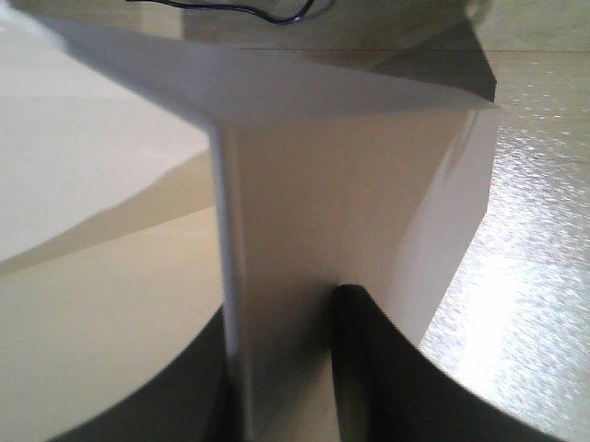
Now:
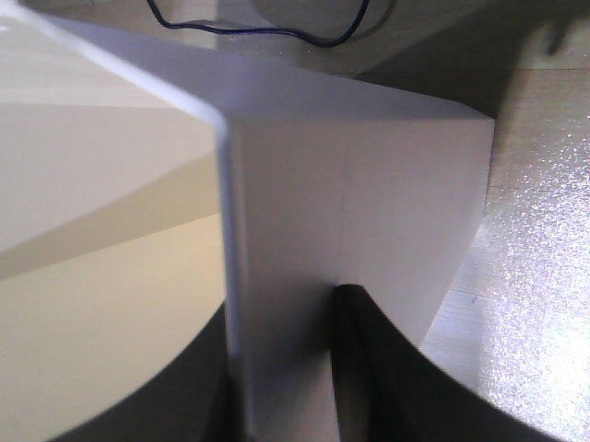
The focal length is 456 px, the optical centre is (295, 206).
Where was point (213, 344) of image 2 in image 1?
on the gripper
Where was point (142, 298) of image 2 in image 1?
[135, 242]
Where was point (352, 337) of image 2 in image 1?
on the gripper
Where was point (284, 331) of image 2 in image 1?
on the gripper
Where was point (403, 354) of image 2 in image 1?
on the gripper
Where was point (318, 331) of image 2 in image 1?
on the gripper
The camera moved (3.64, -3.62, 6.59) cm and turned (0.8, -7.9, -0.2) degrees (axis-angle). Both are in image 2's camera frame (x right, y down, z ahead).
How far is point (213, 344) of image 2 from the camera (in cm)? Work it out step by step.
In image 1: it moves with the camera, so can't triangulate
Depth by eye ≈ 8.8 cm
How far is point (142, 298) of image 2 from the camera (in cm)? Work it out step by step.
In image 1: (135, 242)
Lens distortion: small
Corrected for the turn = (135, 242) rotated by (-0.8, 7.9, 0.2) degrees = (202, 247)
Parallax in x = 202 − 142 = 60 px
Pixels from centre = 202 − 295 = -93 px
Depth = (focal length × move right − pixels from centre × move ahead) ÷ parallax = (456 × 3.64 − (-93) × 6.59) ÷ 60 = (1659.84 − (-612.87)) ÷ 60 = 2272.71 ÷ 60 = 37.9 cm
